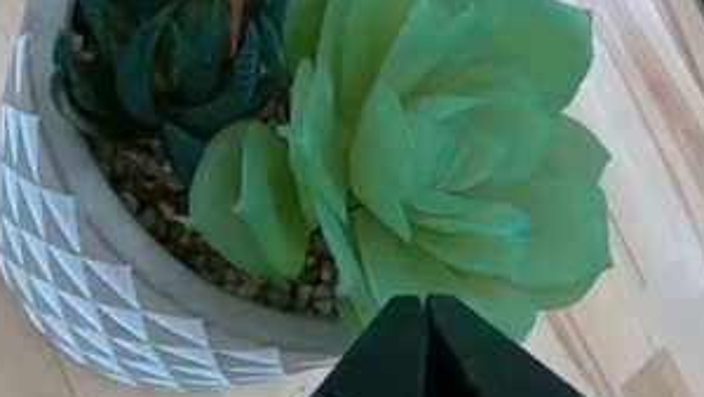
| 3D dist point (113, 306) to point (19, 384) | 0.10 meters |
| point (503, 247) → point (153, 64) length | 0.08 meters |
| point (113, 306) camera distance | 0.17 meters |
